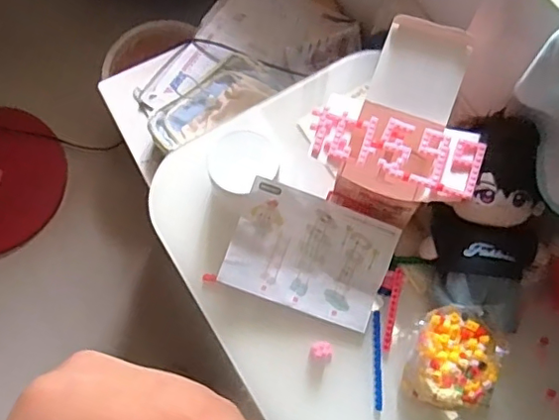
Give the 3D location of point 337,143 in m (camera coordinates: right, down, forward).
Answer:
(0.060, -0.069, 0.571)

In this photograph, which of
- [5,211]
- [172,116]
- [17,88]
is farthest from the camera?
[17,88]

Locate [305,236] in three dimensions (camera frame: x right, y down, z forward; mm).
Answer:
(28, 28, 595)

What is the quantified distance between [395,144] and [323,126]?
77 mm

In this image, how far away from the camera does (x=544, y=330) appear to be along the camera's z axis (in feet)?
1.985

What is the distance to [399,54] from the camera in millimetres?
587

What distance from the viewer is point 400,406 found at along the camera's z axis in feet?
1.872

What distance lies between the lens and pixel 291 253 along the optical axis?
1.965ft

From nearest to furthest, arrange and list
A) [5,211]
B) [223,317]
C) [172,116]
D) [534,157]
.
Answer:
[534,157]
[223,317]
[172,116]
[5,211]

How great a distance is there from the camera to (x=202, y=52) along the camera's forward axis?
90.7cm

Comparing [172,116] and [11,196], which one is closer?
[172,116]

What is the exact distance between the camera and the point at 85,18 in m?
1.659

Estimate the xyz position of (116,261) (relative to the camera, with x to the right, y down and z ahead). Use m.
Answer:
(-0.423, 0.132, 1.436)

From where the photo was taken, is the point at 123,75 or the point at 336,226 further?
the point at 123,75

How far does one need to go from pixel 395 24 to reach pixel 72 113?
4.586 feet

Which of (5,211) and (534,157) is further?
(5,211)

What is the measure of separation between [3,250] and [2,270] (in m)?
0.052

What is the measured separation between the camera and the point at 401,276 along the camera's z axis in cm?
59.8

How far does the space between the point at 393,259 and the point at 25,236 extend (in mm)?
1089

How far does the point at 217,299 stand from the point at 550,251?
1.182 feet

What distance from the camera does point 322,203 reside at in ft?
1.922

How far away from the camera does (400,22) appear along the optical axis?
58.8cm

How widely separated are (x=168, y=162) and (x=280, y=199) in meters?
0.158
